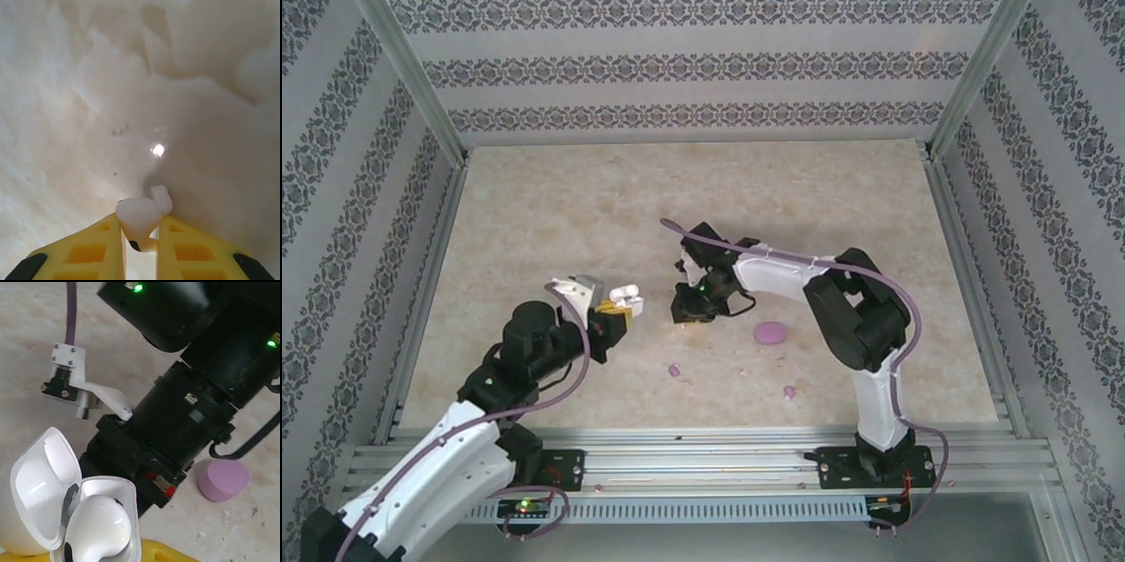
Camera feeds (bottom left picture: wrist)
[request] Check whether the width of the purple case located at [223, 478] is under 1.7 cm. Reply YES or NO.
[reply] NO
